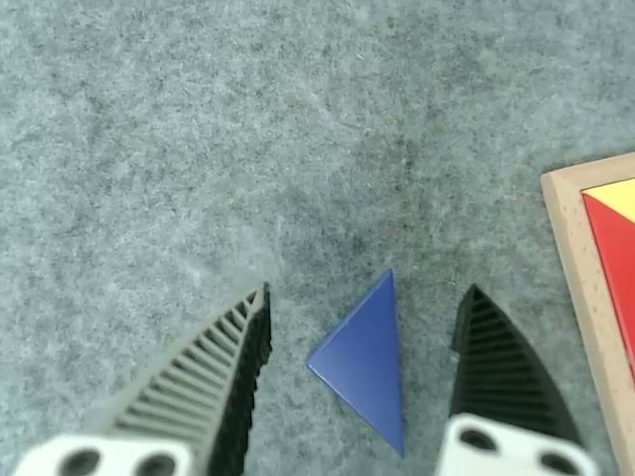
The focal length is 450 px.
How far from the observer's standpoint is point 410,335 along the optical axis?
17.5 centimetres

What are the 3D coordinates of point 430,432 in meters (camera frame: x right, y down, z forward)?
(0.044, 0.074, 0.171)

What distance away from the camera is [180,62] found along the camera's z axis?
0.18 metres

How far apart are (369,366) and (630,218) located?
11.5 cm

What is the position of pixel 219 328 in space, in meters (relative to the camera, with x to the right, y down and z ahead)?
(-0.023, 0.022, 0.107)

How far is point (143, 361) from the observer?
171 mm

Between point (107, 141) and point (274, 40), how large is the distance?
0.258 feet

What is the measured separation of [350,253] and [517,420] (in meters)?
0.10

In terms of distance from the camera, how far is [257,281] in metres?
0.17

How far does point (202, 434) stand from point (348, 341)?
9.3 cm

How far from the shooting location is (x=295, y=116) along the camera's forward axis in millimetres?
182

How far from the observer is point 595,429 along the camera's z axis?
6.84 inches

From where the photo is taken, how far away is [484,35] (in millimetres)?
188

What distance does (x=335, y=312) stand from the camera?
0.17 metres

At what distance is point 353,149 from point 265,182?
38 mm

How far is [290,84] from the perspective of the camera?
18.3 centimetres

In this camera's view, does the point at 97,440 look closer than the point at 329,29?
Yes

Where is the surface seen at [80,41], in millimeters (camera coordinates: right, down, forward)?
(-95, -80, 183)

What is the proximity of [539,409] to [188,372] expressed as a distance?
0.223 feet

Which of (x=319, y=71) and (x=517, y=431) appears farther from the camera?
(x=319, y=71)

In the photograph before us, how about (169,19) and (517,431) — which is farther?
(169,19)
